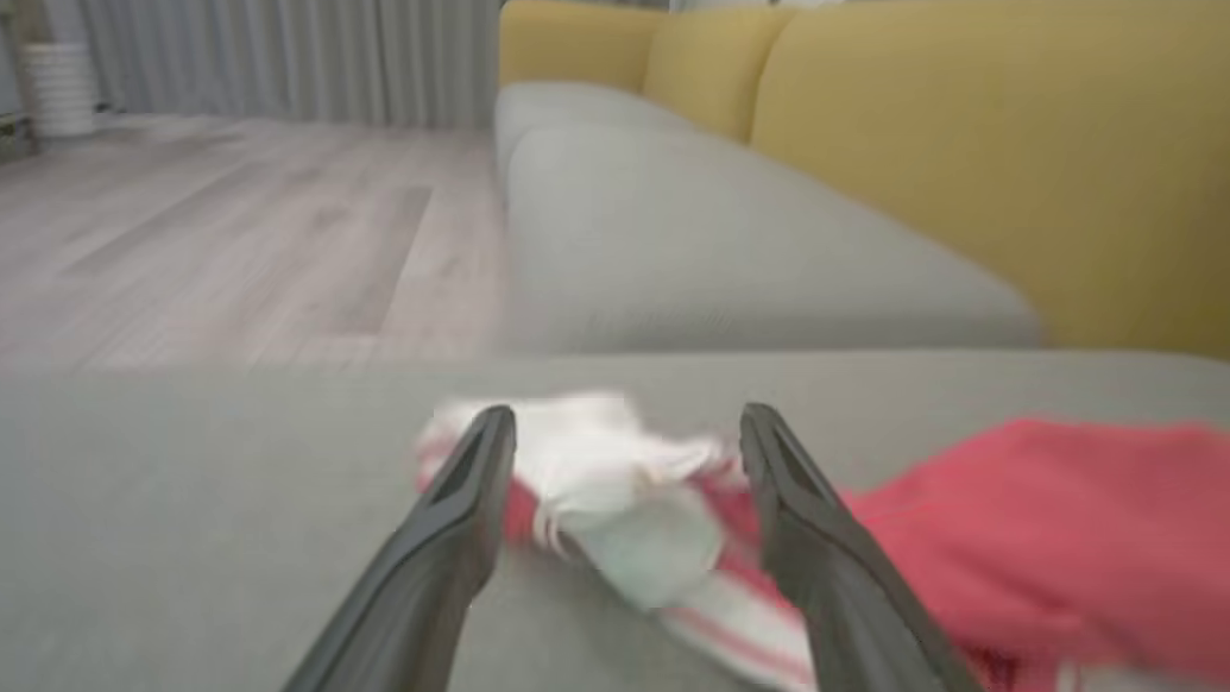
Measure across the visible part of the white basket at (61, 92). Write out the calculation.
Physical size ≈ 34.9 cm
Edges: (55, 43), (68, 136)
Size in the image = sqrt((68 - 55)^2 + (136 - 43)^2) = 94 px
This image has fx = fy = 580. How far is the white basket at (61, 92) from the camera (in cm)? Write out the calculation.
Depth = focal length * physical size / size in the image = 580 * 34.9 / 94 = 215.3 cm
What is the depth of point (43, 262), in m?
1.265
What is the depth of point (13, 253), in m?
1.288
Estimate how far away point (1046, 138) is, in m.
0.683
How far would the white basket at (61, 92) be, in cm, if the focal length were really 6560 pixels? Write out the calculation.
Depth = focal length * physical size / size in the image = 6560 * 34.9 / 94 = 2435.6 cm
